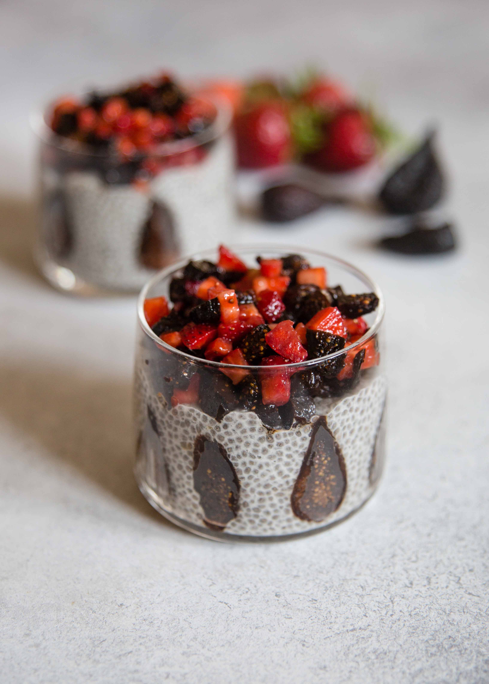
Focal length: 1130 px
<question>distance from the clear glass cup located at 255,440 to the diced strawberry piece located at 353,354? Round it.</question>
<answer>4 cm</answer>
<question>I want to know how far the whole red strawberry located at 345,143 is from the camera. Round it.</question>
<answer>61 cm</answer>
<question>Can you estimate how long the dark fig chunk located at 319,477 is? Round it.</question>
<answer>3 cm</answer>
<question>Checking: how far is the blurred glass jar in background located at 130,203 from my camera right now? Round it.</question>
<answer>48 cm</answer>
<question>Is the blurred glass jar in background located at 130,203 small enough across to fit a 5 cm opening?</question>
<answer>no</answer>
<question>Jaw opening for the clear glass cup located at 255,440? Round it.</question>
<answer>8 cm</answer>
